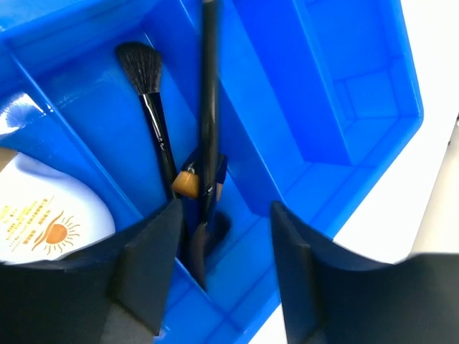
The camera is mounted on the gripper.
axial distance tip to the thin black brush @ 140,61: 0.091m.
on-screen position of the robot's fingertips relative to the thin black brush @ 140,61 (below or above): Below.
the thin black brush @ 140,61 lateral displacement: Left by 0.057m.
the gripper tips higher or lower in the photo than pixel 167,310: Higher.
